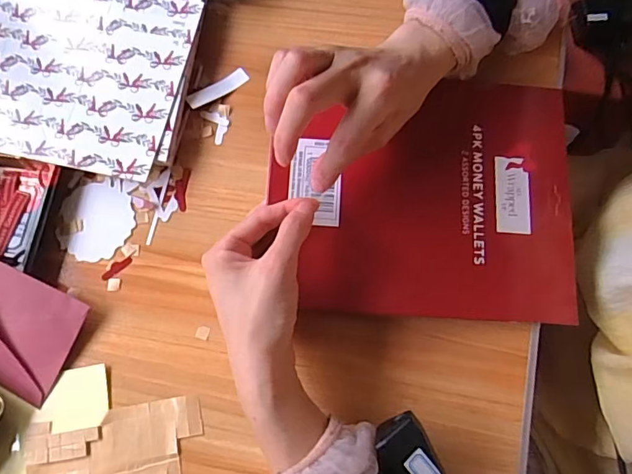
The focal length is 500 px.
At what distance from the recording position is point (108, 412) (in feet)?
1.27

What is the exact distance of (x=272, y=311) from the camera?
0.31 meters

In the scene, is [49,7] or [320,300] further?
[49,7]

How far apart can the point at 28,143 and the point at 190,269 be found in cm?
18.1

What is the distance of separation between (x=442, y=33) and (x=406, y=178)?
0.358 feet

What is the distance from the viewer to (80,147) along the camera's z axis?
1.381ft

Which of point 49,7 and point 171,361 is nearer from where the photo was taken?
point 171,361

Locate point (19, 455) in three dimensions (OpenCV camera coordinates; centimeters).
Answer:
(-23.1, 17.0, 38.5)

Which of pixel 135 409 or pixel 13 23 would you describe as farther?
pixel 13 23

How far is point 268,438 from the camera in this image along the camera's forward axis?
29.9 centimetres

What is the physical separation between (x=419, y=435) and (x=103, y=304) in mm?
270

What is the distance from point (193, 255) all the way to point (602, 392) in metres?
0.34

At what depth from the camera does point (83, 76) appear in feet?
1.45

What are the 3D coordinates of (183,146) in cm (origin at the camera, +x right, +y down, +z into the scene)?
(-11.7, -8.0, 43.7)

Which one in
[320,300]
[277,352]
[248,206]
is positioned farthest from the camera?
[248,206]

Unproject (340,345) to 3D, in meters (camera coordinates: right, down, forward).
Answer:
(0.019, 0.084, 0.382)

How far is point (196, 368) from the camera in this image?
391 millimetres

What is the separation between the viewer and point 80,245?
425 mm

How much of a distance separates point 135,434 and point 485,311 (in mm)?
282

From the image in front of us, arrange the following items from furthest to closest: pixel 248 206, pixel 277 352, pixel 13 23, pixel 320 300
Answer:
pixel 13 23
pixel 248 206
pixel 320 300
pixel 277 352

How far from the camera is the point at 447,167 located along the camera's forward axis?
39.1 centimetres

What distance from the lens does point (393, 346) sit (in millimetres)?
380

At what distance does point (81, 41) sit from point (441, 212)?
35.5cm
